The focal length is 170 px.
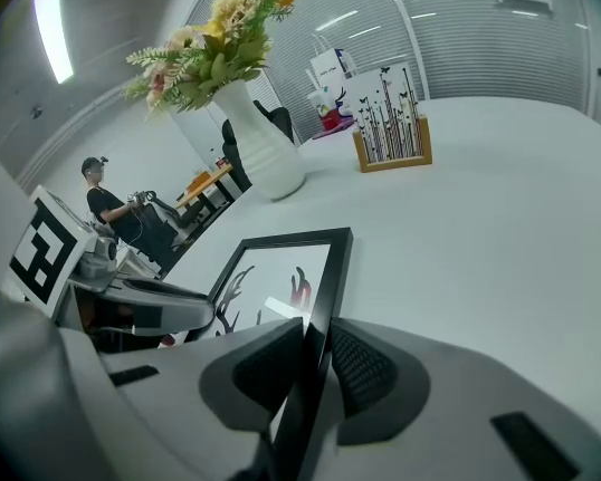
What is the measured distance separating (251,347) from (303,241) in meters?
0.102

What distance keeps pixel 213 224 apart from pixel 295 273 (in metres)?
0.343

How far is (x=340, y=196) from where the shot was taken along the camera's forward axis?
0.216m

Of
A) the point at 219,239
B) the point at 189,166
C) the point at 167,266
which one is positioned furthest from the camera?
the point at 189,166

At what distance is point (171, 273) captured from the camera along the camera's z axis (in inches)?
13.27

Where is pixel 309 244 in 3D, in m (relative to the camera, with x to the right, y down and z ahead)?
(0.009, 0.004, 0.154)

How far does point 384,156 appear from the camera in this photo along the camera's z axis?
0.679 ft

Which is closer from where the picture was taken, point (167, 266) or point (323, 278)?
point (323, 278)

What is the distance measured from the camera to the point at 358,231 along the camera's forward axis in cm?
15.9

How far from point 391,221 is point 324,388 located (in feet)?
0.495

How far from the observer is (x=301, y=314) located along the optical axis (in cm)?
12.8

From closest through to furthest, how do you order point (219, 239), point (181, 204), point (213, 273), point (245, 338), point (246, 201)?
1. point (245, 338)
2. point (213, 273)
3. point (219, 239)
4. point (246, 201)
5. point (181, 204)

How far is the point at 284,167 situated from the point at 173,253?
10.309ft

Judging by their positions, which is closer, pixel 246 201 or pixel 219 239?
pixel 219 239

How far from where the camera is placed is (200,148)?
2.677 meters

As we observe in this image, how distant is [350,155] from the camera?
0.996 feet

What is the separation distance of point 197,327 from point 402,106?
1.103 feet

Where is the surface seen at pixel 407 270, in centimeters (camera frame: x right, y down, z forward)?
(7.8, 2.2, 10.8)

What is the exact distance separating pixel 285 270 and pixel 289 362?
0.077 metres

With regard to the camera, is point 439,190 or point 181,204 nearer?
point 439,190

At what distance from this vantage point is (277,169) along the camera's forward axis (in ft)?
0.834

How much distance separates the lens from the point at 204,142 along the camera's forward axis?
2436mm

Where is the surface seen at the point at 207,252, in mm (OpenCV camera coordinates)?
(-179, 23, 306)
